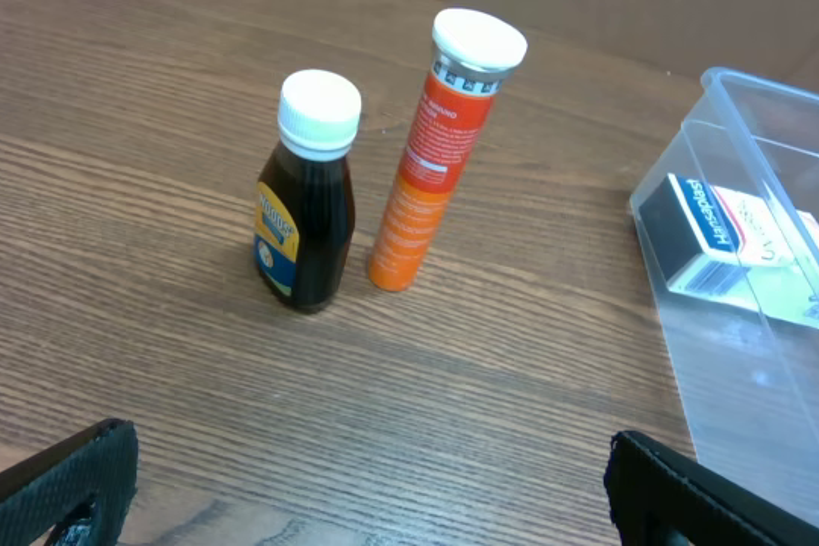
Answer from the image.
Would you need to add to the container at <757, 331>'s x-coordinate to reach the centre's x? no
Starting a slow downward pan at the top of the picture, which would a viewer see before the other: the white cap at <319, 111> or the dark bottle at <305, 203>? the white cap
